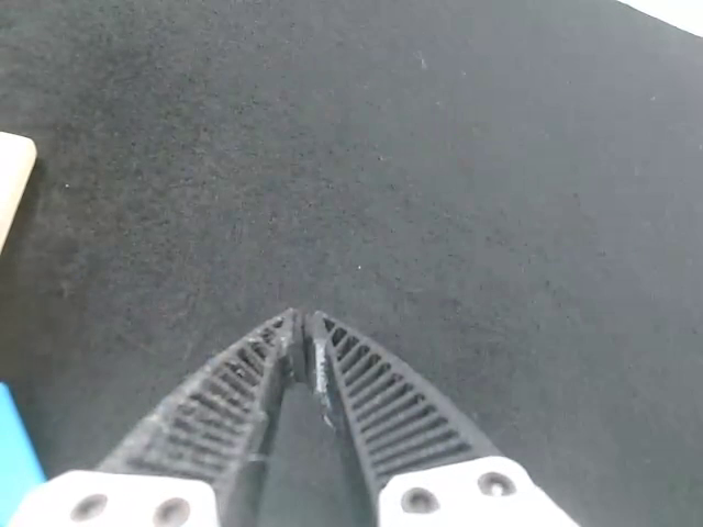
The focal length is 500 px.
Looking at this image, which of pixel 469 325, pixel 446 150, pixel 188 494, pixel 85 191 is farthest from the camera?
pixel 446 150

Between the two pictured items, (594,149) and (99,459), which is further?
(594,149)

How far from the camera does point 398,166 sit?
0.785ft

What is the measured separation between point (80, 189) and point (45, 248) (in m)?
0.026

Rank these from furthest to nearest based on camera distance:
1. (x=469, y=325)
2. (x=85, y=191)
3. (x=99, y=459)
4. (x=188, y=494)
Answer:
1. (x=469, y=325)
2. (x=85, y=191)
3. (x=99, y=459)
4. (x=188, y=494)

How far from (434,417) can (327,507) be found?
0.303 feet

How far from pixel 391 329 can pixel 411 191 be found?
0.233 feet

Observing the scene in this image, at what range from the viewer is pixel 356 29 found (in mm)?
273

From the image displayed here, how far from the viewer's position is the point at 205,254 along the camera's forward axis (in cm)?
18.7

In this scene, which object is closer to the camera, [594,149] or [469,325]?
[469,325]

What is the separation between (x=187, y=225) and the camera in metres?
0.190

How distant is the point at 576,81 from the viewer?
320 millimetres

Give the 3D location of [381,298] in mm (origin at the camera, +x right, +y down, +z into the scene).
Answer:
(15, 17, 204)

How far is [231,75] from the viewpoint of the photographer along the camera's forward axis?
230mm

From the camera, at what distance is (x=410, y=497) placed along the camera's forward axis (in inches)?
2.98

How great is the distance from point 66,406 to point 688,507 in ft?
0.796

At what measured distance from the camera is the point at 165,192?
7.61 inches

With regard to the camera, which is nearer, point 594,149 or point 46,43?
point 46,43

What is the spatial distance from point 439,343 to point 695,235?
0.629 ft

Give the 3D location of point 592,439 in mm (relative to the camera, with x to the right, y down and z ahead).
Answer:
(102, 76, 207)

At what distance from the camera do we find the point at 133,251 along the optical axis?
7.05 inches

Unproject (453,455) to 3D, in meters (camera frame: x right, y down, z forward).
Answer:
(0.018, 0.034, 0.085)

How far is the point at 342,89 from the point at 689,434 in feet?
0.748
